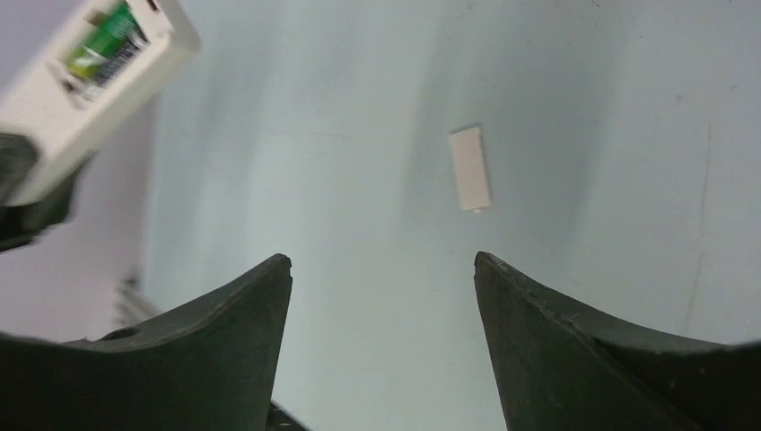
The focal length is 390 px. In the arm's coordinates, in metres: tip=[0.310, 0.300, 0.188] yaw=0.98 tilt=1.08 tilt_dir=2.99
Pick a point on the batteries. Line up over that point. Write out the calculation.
Batteries: pixel (106, 42)
Going straight down, the gripper lands at: (523, 248)
Gap right in the picture ≈ -0.086 m
Gap up in the picture ≈ 0.087 m
Picture right, in the arm's axes = (cos(yaw), sin(yaw)) = (cos(0.98), sin(0.98)) = (0.557, 0.830)
Picture up, in the arm's axes = (-sin(yaw), cos(yaw)) = (-0.830, 0.557)
Move = gap right · picture right + gap up · picture up = -0.086 · (0.557, 0.830) + 0.087 · (-0.830, 0.557) = (-0.120, -0.023) m
New position = tip + move = (0.310, 0.300) + (-0.120, -0.023) = (0.190, 0.277) m
Length of the move = √((-0.120)² + (-0.023)²) = 0.122 m
Lined up already (within 0.02 m)? 0.122 ≥ 0.02, so no
